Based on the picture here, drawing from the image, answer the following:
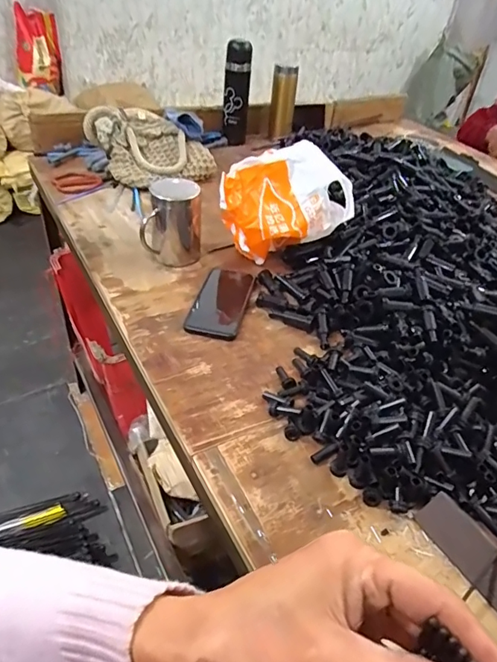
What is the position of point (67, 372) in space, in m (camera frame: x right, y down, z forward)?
(-0.568, 0.132, 1.494)

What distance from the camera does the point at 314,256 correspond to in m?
0.796

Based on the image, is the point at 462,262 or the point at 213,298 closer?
the point at 462,262

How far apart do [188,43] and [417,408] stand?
97.33 inches

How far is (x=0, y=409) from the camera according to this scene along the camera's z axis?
1400 millimetres

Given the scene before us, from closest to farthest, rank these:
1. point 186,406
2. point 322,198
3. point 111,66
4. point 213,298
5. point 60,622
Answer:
1. point 60,622
2. point 186,406
3. point 322,198
4. point 213,298
5. point 111,66

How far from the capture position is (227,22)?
2499mm

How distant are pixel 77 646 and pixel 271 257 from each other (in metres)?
0.648

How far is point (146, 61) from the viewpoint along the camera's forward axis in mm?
2415

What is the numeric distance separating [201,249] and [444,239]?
398 mm

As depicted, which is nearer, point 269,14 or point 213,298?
point 213,298

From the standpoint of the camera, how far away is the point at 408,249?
75.2 centimetres

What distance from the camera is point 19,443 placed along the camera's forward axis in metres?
1.317

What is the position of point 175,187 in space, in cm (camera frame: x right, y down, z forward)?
(-11.1, -21.8, 72.2)

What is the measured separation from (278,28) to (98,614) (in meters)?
2.845

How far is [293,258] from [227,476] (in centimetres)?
42.3

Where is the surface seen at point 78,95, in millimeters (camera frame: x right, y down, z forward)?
(-877, -1212, 2443)

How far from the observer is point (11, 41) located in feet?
7.059

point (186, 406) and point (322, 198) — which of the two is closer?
point (186, 406)

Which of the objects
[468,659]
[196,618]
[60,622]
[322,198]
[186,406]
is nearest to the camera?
[468,659]

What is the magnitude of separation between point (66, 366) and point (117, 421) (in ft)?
1.410

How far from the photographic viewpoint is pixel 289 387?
0.571m

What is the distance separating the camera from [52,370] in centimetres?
151.3
